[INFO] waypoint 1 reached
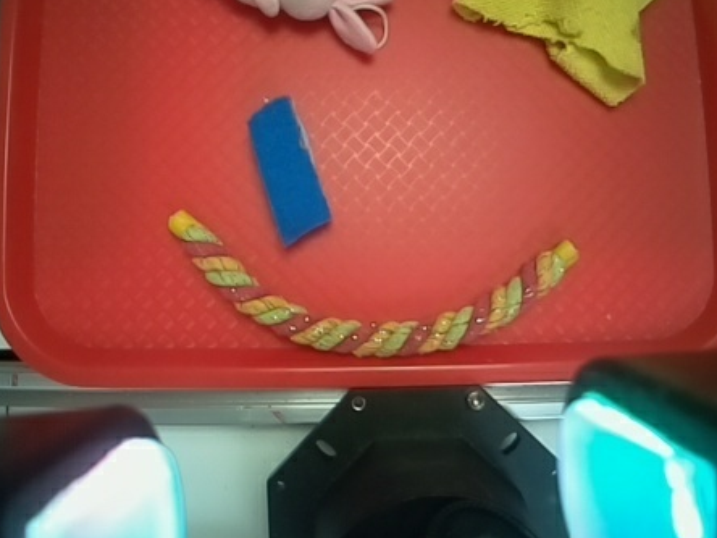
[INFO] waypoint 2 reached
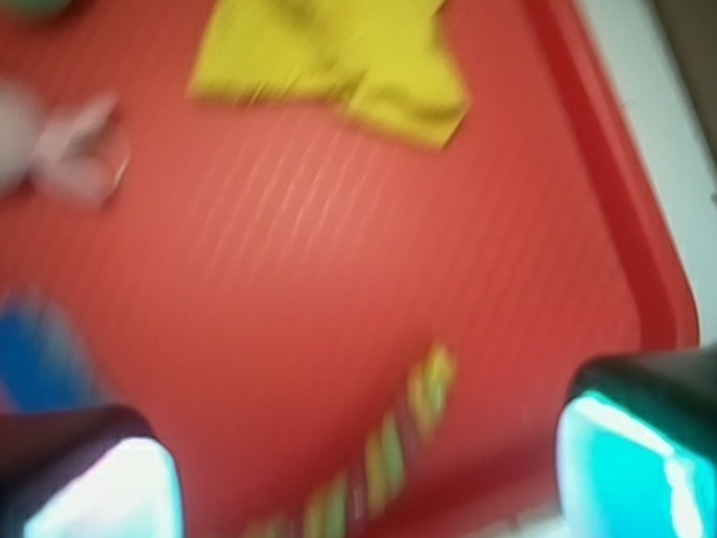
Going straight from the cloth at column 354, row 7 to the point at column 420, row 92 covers 45 mm.
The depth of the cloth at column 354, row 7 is 207 mm.
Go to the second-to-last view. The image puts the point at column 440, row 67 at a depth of 291 mm.
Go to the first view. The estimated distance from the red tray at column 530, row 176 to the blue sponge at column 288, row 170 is 132 mm.
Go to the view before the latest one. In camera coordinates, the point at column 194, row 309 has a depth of 289 mm.
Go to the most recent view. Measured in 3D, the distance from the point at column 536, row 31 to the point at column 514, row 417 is 167 mm.
